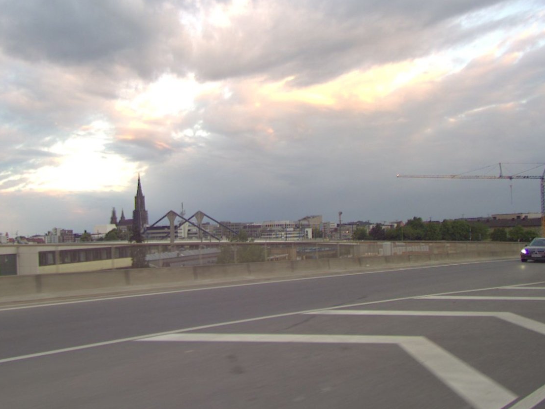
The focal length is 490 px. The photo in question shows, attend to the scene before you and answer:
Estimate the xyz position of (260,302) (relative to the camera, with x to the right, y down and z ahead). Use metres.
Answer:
(-0.28, 2.06, 10.68)

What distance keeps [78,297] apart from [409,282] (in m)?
10.3

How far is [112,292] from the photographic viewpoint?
11390 millimetres

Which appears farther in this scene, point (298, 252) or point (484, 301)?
point (298, 252)

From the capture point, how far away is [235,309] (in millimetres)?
9732

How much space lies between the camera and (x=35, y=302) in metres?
9.65

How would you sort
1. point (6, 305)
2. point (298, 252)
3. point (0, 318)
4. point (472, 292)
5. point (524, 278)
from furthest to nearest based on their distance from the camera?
point (298, 252) → point (524, 278) → point (472, 292) → point (6, 305) → point (0, 318)

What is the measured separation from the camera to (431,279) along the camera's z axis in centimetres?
1751

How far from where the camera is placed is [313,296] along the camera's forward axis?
12156mm

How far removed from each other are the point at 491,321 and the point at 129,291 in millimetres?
7795

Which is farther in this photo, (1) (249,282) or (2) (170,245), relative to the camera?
(2) (170,245)

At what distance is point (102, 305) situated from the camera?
9.63 meters

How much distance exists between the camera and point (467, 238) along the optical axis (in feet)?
130

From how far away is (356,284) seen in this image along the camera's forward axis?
50.2ft

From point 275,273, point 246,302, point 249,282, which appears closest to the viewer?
point 246,302

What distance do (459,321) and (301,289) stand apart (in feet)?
16.4

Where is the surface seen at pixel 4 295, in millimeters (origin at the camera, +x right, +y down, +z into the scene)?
(-5744, 1863, 9670)

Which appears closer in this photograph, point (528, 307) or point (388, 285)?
point (528, 307)

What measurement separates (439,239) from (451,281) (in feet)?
65.8

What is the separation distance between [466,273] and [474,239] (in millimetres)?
21608

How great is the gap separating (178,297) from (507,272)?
49.3 ft

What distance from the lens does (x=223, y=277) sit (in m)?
15.2

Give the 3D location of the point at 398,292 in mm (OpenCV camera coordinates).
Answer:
(3195, 2203, 13305)
